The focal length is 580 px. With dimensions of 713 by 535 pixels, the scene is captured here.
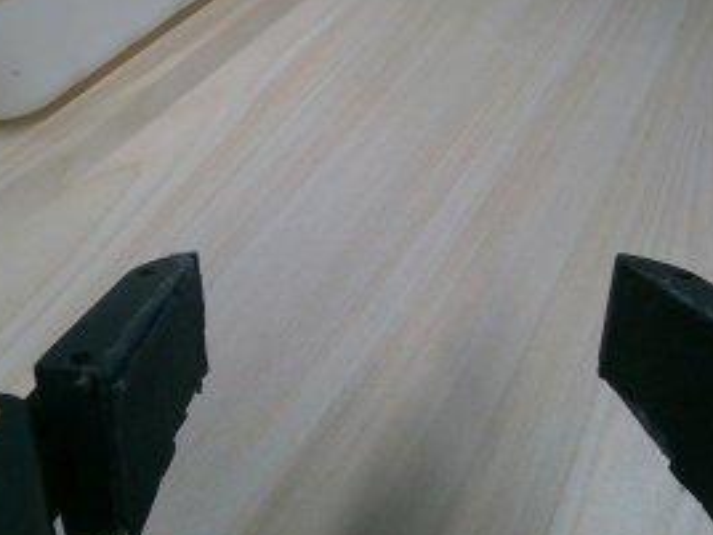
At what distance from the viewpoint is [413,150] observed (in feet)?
0.63

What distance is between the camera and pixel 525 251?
174mm

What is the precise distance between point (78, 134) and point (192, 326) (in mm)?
131

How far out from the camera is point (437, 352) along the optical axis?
0.510 ft

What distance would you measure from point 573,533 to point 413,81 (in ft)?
0.51

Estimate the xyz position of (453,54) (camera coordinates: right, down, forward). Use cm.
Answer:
(3.7, -8.2, 22.1)

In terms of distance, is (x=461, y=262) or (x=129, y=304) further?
(x=461, y=262)

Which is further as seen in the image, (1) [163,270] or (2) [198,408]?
(2) [198,408]

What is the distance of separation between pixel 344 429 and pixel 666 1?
23.1 centimetres

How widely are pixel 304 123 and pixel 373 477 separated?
118 millimetres

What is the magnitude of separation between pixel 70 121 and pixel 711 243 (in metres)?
0.21

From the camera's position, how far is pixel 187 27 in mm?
221

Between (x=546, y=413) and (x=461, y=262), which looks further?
(x=461, y=262)

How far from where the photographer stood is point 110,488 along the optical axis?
67 millimetres

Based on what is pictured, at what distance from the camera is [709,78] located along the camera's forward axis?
0.22 metres

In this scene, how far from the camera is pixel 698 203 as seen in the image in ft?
0.61

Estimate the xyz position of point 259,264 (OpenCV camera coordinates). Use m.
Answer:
(-0.028, -0.001, 0.167)

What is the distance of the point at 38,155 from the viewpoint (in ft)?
0.60

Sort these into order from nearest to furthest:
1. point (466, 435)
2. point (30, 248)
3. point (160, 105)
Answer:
point (466, 435)
point (30, 248)
point (160, 105)

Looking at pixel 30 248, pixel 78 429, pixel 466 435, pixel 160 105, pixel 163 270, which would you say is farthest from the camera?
pixel 160 105

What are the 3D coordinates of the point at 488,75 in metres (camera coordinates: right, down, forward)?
(0.049, -0.072, 0.215)

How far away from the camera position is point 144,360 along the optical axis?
0.07 meters

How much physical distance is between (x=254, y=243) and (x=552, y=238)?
90mm
